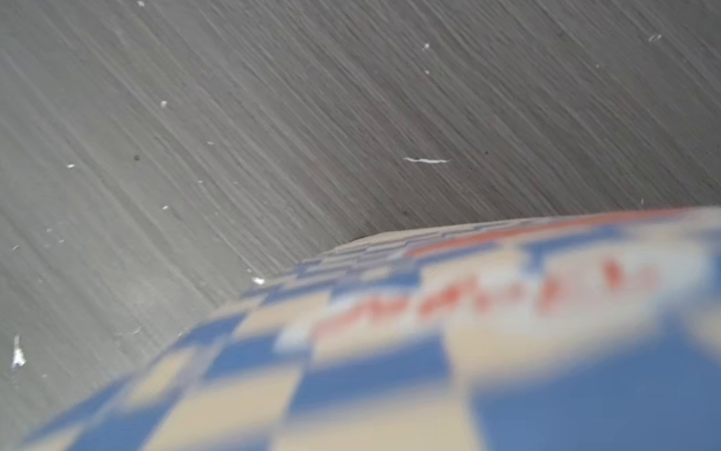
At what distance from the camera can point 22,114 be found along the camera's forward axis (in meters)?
0.287

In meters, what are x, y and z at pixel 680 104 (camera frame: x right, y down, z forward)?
(0.160, -0.054, 0.255)

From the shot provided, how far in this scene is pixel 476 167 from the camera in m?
0.262

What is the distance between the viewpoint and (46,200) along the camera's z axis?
28.4cm

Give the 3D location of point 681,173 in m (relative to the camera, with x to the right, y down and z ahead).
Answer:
(0.162, -0.022, 0.254)

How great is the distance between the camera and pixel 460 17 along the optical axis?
0.265 metres

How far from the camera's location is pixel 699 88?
0.254 metres

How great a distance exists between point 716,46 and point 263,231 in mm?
249

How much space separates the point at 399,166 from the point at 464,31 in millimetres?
73

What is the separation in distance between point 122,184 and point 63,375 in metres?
0.126

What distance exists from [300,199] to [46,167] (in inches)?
6.57

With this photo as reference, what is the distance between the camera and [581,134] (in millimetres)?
258

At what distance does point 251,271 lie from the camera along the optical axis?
0.271 meters

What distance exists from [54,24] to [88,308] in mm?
166

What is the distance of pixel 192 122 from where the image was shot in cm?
27.7

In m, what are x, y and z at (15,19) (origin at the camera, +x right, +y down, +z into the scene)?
(-0.217, -0.120, 0.289)

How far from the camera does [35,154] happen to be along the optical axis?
0.937ft

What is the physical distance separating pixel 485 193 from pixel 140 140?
206mm
